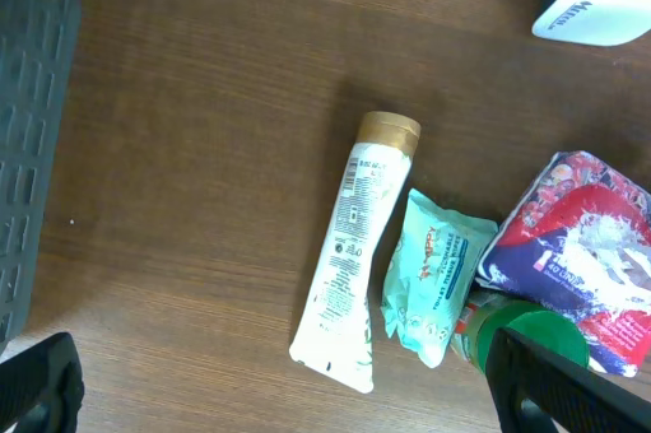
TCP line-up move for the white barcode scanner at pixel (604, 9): 9.8 in to the right, 2.8 in up.
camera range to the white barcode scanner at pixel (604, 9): 12.5 in.
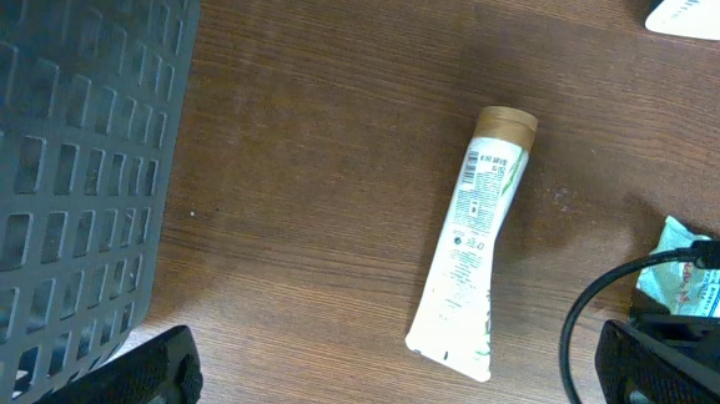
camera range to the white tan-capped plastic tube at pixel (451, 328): 12.7 in.
